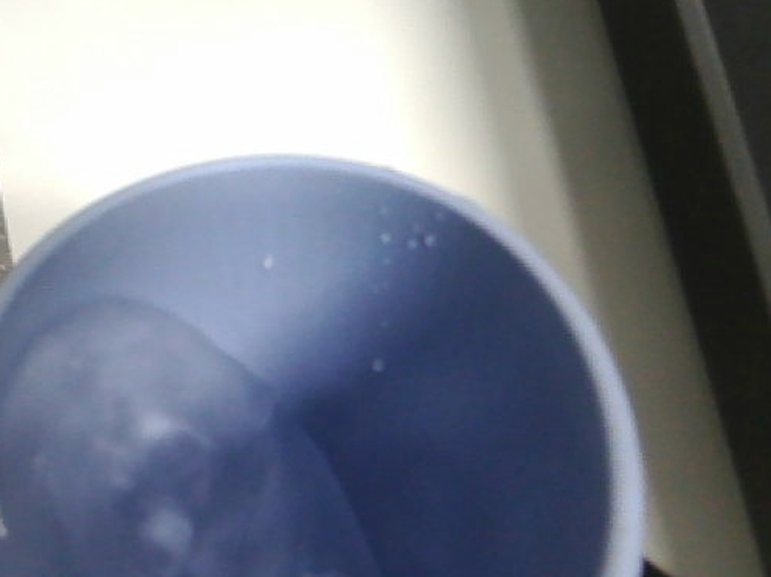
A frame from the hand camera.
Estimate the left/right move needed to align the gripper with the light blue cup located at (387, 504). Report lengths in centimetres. 1.5cm to the right.
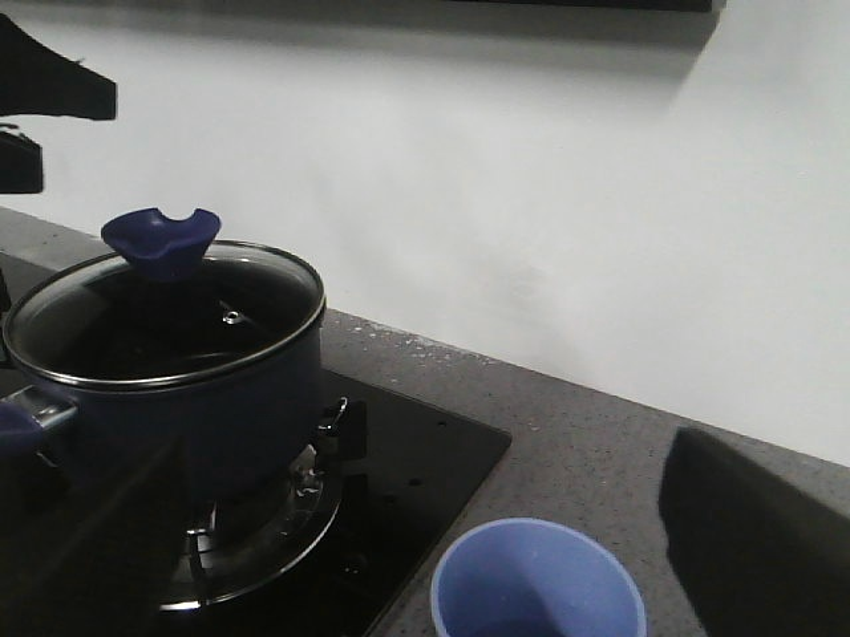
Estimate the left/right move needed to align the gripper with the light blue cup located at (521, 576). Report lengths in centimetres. 4.3cm to the right.
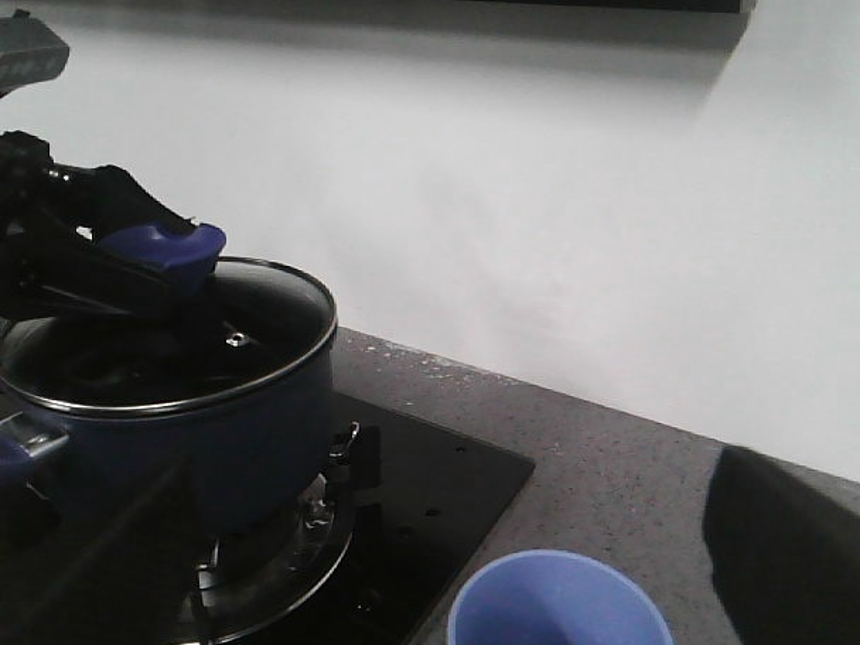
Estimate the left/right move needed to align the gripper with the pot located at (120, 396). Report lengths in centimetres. 14.9cm to the left.
